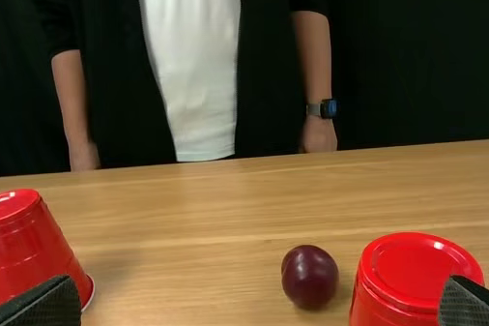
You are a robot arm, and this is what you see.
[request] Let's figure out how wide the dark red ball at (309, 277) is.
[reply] Maybe 4.9 cm.
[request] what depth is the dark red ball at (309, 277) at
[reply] 31.5 cm from the camera.
